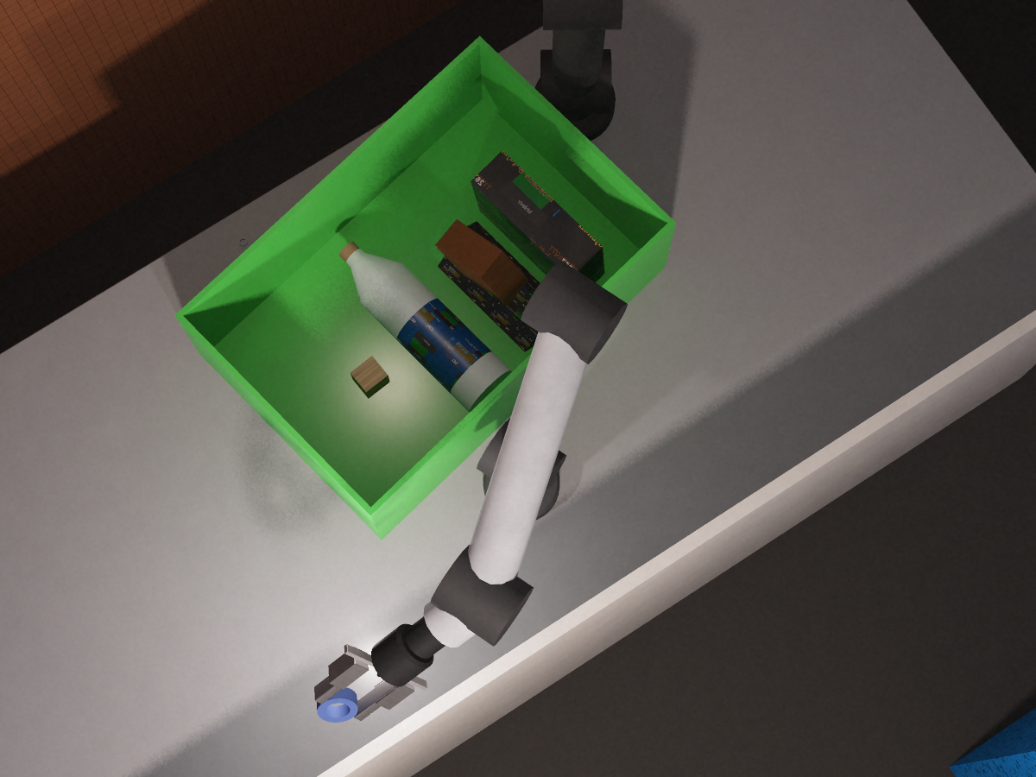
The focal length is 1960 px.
The block located at (369, 376) has a depth from the camera of 9.5 feet.
The depth of the surface at (423, 230) is 9.9 feet.
Of the two, the surface at (389, 98) and the surface at (346, 317), the one nearest the camera is the surface at (346, 317).
From the lens, the surface at (282, 575) is about 9.5 feet away.
From the viewpoint of this photo, the box located at (534, 219) is 9.3 feet away.
The actual distance between the box located at (534, 219) and the block located at (369, 376) is close to 1.1 feet.
distance from the surface at (514, 457) to the surface at (346, 317) is roughly 2.4 feet
